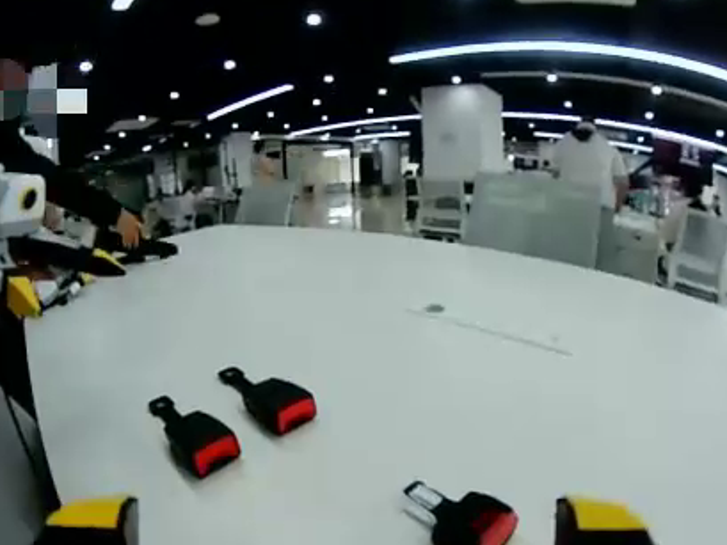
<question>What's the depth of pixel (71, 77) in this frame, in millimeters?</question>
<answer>2963 mm</answer>
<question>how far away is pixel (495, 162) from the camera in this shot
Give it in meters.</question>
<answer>4.934 m</answer>
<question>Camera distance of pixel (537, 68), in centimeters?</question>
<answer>413.7 cm</answer>
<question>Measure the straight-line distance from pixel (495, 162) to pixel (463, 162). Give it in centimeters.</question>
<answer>50.5 cm</answer>
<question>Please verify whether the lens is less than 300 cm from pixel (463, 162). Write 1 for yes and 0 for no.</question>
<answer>0</answer>
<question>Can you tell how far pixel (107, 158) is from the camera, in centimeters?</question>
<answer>555.4 cm</answer>
